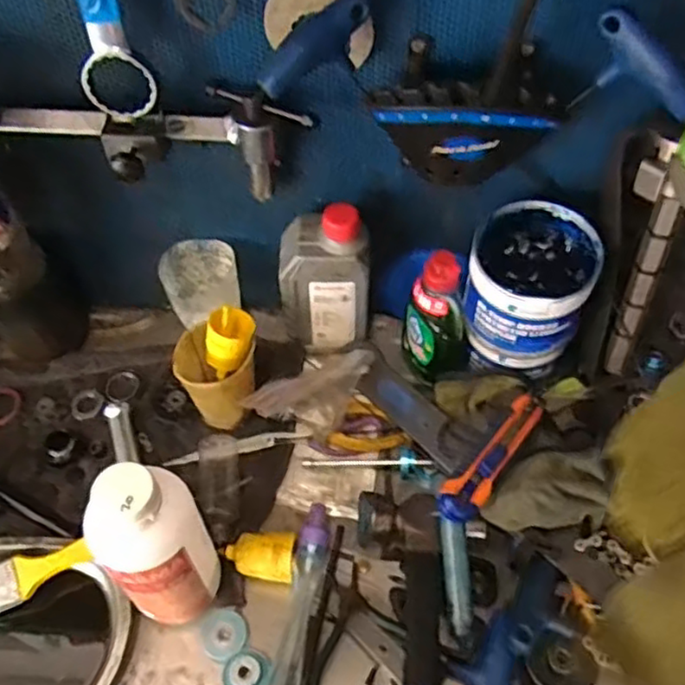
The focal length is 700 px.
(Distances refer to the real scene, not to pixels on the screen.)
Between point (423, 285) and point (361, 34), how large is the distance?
0.700 feet

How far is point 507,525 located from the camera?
1.831 ft

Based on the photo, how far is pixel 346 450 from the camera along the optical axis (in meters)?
0.649

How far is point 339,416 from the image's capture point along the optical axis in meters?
0.650

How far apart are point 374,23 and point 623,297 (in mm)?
296

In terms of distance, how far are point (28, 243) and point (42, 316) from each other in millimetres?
85

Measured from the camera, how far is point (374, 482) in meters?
0.643

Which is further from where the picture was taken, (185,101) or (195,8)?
(185,101)

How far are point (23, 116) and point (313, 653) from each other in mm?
473

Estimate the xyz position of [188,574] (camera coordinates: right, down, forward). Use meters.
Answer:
(-0.110, 0.167, 0.500)

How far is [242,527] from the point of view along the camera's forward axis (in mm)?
618

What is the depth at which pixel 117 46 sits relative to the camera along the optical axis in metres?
0.491

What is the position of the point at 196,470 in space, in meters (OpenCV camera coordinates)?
(-0.133, 0.117, 0.633)

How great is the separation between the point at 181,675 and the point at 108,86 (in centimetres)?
45.4

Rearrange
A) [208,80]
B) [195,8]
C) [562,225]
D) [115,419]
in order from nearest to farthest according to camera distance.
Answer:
1. [195,8]
2. [208,80]
3. [562,225]
4. [115,419]

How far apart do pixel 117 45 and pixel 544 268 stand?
0.383 m

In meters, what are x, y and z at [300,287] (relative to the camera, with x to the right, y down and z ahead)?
(-0.038, -0.049, 0.625)

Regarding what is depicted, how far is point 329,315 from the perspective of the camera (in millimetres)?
664

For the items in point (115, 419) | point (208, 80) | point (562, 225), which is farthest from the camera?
point (115, 419)

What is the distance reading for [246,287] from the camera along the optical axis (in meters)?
0.737

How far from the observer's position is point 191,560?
0.494 m

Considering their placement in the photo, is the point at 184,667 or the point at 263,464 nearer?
the point at 184,667

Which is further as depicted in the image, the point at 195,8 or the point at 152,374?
the point at 152,374
